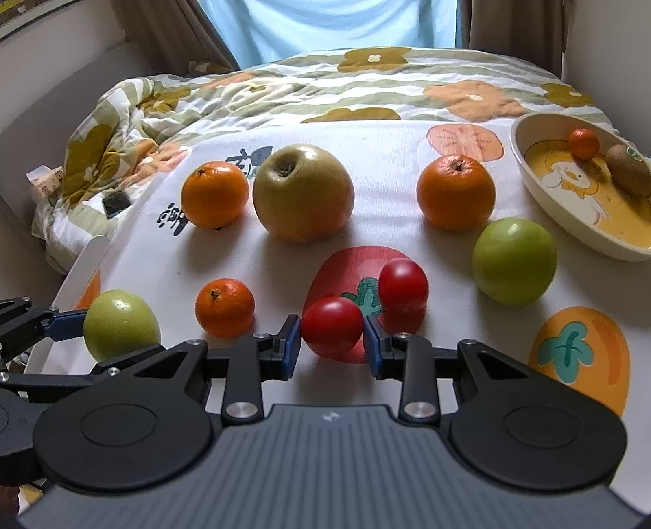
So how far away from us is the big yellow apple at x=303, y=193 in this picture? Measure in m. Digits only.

0.192

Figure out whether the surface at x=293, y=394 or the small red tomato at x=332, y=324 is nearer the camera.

small red tomato at x=332, y=324

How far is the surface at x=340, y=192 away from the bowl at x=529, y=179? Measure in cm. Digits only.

14.8

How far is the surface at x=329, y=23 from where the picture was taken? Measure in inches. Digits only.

48.1

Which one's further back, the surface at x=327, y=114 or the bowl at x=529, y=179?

surface at x=327, y=114

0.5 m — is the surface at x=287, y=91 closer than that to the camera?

no

